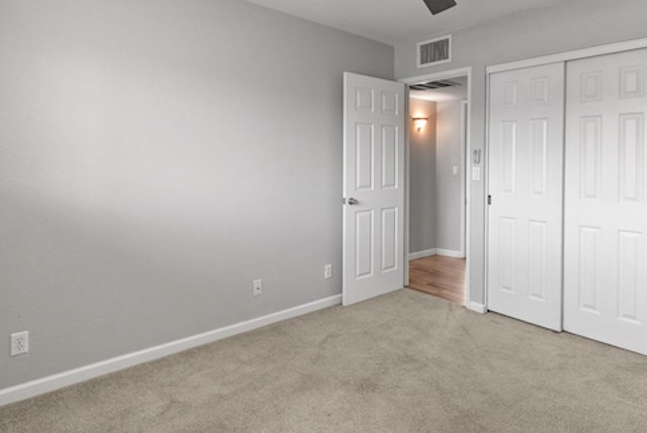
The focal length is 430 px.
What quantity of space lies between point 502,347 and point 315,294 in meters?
1.65

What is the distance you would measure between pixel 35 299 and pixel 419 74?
3.55 m

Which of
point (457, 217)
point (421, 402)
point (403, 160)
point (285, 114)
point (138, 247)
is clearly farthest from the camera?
point (457, 217)

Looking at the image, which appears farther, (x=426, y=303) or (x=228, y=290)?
(x=426, y=303)

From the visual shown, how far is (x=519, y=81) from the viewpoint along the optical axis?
3390 millimetres

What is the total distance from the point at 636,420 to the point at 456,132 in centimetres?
455

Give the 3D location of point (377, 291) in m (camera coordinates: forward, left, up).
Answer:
(4.28, -0.54, -0.73)

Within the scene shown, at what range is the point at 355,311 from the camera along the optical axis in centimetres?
390

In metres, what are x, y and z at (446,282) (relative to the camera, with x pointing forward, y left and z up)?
(4.80, -1.39, -0.73)

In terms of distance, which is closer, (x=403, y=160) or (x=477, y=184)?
(x=477, y=184)

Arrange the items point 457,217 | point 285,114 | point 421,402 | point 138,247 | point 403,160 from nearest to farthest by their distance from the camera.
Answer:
1. point 421,402
2. point 138,247
3. point 285,114
4. point 403,160
5. point 457,217

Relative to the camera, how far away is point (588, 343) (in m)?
3.07

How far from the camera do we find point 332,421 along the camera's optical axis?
7.47 feet

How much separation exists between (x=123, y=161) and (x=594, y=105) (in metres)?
3.27

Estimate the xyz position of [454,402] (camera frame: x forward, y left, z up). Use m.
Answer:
(2.39, -0.73, -1.02)

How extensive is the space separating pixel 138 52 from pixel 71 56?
1.25ft

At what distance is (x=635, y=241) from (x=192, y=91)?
3.26 m

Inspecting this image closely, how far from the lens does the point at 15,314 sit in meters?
2.60

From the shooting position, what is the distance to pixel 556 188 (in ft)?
10.6

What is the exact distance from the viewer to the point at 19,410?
8.28ft

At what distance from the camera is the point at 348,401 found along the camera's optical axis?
8.07 ft

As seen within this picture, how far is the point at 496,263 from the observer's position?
368cm

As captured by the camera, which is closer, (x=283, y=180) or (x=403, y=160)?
(x=283, y=180)
